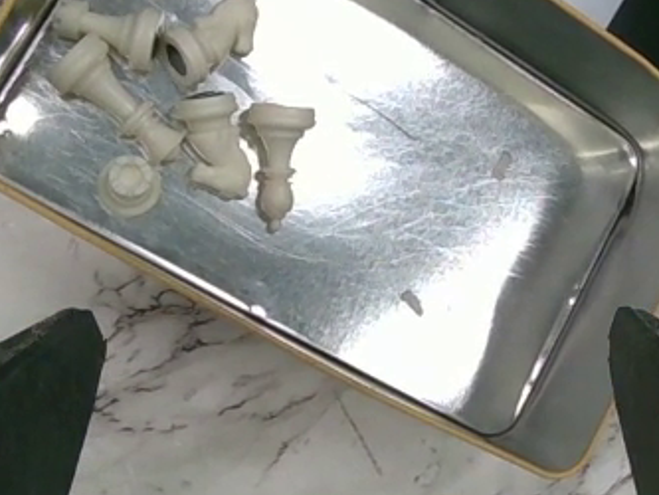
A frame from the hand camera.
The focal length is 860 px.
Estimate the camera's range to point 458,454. 28.3cm
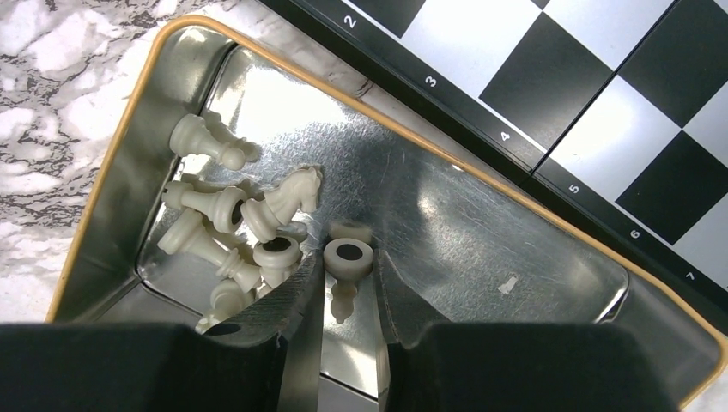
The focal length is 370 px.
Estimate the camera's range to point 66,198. 15.0cm
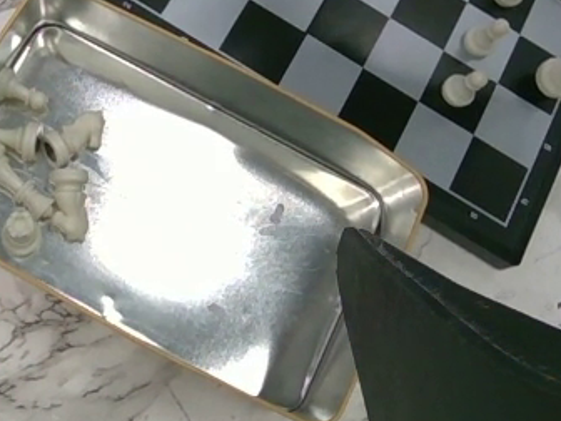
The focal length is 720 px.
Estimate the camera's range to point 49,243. 31.2cm
